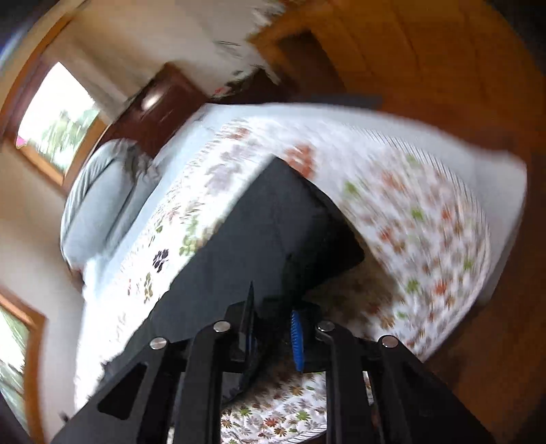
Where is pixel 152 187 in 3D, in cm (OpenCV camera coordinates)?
(-65.7, -25.5, 98.4)

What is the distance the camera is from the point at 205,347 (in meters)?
0.065

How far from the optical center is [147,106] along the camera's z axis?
1314mm

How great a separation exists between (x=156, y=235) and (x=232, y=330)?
24.45 inches

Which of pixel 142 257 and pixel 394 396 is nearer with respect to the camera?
pixel 394 396

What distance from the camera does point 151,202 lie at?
2.979 feet

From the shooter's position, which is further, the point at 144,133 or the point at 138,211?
the point at 144,133

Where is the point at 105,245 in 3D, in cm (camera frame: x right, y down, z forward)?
(-99.4, 6.5, 95.8)

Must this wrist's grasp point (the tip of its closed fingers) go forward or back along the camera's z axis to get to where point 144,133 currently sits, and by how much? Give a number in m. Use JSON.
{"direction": "forward", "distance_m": 1.278}

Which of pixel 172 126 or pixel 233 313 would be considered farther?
pixel 172 126

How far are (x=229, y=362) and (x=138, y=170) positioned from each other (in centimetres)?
118.5

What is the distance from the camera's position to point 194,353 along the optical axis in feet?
0.201

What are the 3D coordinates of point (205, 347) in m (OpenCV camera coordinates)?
(-0.024, 0.040, 0.065)

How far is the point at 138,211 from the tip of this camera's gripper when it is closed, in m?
1.135

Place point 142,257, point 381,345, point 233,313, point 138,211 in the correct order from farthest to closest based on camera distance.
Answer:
1. point 138,211
2. point 142,257
3. point 233,313
4. point 381,345

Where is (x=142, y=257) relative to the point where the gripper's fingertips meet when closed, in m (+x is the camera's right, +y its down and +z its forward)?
(-0.431, 0.037, 0.464)

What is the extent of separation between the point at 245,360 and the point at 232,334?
13mm

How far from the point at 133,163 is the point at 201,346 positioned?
1208 millimetres

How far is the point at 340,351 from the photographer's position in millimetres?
62

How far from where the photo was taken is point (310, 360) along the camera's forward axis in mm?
65

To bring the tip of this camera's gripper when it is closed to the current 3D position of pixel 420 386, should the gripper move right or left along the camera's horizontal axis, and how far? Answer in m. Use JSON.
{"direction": "right", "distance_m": 0.048}

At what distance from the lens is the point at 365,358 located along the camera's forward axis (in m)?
0.061

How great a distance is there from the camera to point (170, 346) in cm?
6.7

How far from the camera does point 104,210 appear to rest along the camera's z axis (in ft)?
2.810

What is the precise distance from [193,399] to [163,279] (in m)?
0.429

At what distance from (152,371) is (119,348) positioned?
0.696 m

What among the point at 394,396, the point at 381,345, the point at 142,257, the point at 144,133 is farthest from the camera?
the point at 144,133
